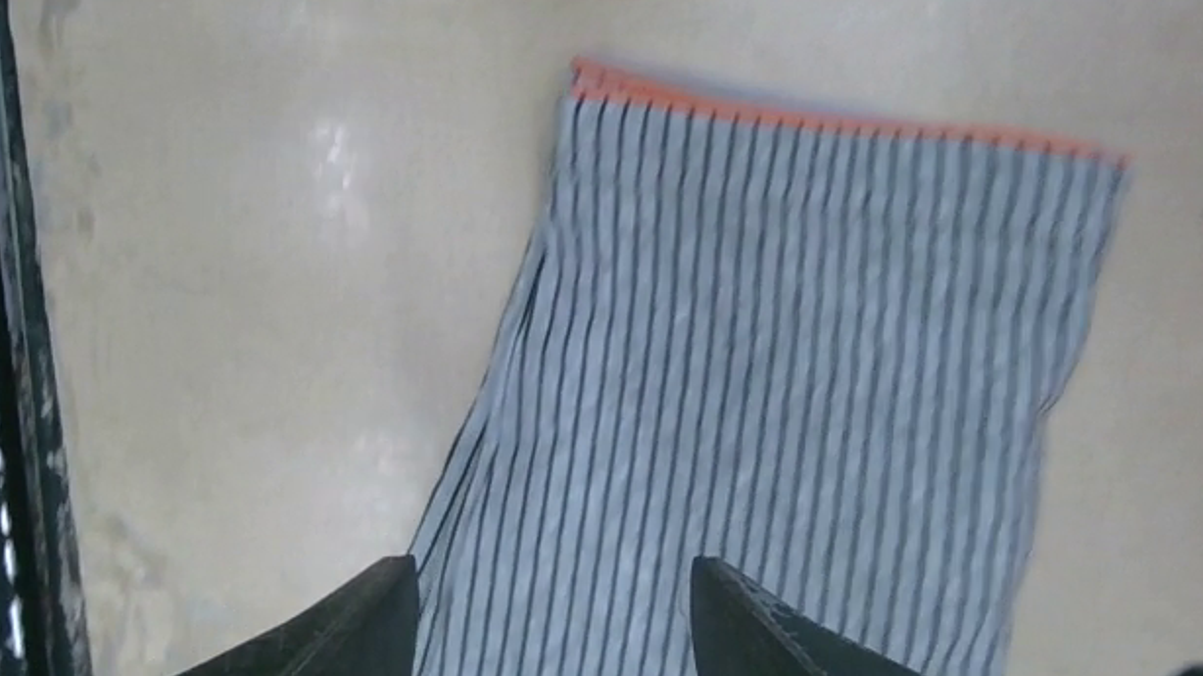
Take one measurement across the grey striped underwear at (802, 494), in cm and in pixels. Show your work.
True span ≈ 17.1 cm
Edge pixels: (471, 413), (1026, 550)
Span in the image = sqrt((1026 - 471)^2 + (550 - 413)^2) = 572 px
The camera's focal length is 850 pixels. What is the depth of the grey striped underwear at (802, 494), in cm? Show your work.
Depth = focal length * true span / span in the image = 850 * 17.1 / 572 = 25.4 cm
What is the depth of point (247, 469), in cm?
27.6
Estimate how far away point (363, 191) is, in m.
0.269
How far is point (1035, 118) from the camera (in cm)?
24.5
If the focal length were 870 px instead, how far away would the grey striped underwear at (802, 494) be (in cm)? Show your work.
Depth = focal length * true span / span in the image = 870 * 17.1 / 572 = 26.0 cm
